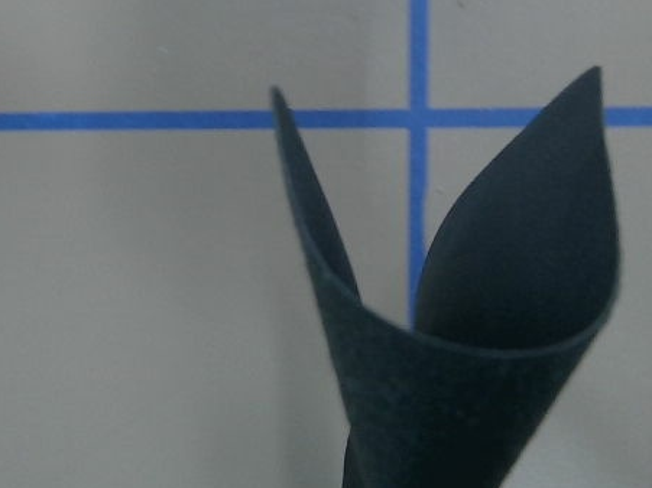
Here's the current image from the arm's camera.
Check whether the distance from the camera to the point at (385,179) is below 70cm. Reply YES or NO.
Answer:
YES.
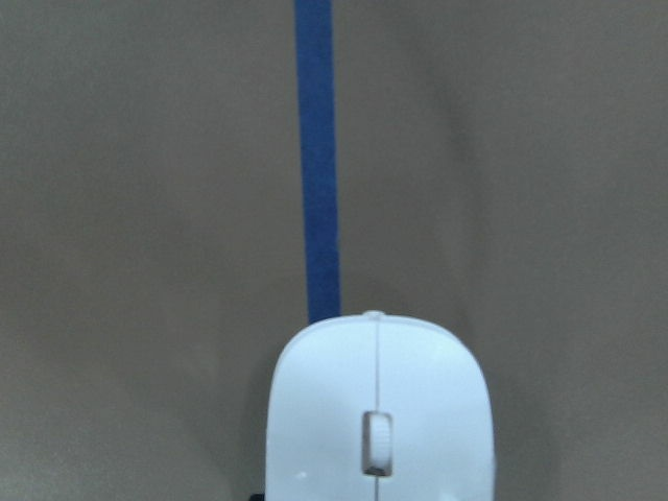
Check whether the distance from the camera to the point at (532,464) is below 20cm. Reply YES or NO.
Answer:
YES.
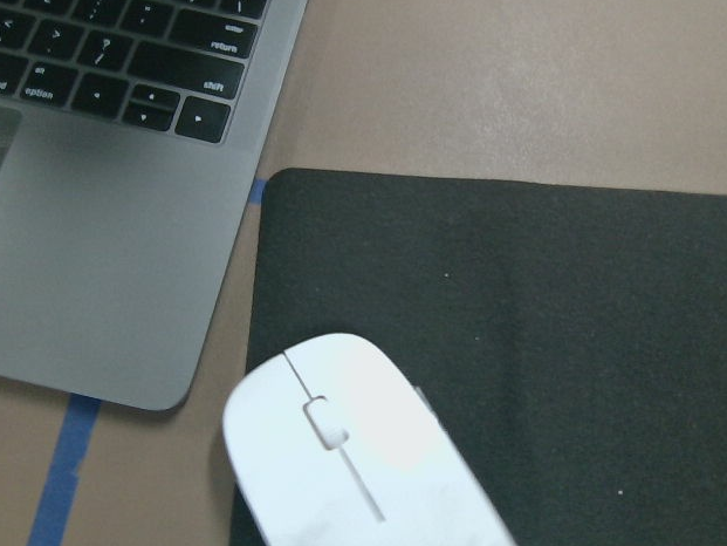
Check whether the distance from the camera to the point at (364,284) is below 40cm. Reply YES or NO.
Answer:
YES.
